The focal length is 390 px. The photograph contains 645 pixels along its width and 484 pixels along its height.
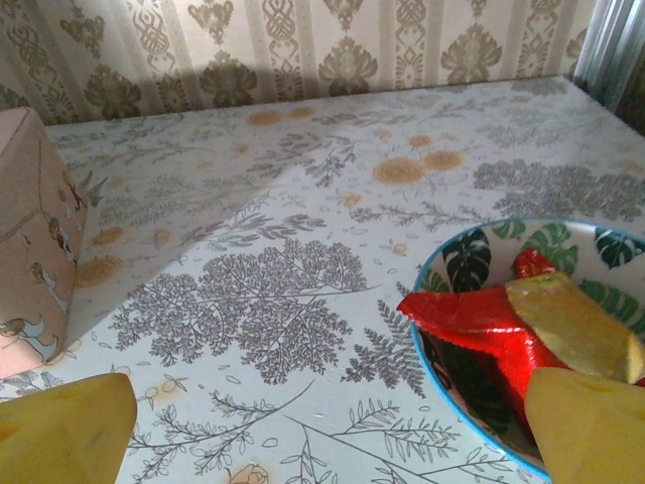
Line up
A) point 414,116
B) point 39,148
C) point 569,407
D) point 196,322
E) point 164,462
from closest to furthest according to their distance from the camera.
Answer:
point 569,407 → point 164,462 → point 196,322 → point 39,148 → point 414,116

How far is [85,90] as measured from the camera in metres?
0.47

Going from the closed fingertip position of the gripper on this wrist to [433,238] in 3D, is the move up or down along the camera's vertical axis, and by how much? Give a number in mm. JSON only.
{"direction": "up", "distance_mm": 38}

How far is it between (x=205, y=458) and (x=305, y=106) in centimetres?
37.3

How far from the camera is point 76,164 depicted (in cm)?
39.5

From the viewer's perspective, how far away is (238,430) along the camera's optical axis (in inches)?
7.14

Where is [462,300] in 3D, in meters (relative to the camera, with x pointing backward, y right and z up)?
(-0.144, 0.050, -0.022)

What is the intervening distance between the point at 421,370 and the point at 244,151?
271mm

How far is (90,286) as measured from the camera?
262 millimetres

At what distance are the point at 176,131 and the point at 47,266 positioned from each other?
23.9 cm

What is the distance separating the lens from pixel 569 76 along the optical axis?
0.46 metres

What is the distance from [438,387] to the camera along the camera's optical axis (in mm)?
131

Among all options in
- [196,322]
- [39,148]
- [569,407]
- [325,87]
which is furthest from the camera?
[325,87]

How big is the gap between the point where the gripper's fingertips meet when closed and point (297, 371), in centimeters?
11.3

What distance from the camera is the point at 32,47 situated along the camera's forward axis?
0.43 m

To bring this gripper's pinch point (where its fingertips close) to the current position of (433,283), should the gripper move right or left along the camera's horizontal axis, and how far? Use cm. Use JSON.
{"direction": "right", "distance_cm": 4.6}

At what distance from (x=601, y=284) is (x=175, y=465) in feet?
0.69

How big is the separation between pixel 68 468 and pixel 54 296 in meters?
0.20

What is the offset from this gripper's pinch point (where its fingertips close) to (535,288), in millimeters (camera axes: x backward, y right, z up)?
(-55, 79, 18)

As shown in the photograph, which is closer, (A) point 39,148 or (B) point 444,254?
(B) point 444,254

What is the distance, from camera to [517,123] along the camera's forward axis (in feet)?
1.23

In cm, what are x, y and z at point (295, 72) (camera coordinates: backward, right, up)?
(-45.8, -3.5, 19.8)

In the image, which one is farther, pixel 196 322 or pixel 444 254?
pixel 196 322

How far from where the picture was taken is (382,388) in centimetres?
19.0

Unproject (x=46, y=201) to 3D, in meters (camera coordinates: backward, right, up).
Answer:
(-0.259, -0.186, 0.027)

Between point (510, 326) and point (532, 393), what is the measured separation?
4.3cm
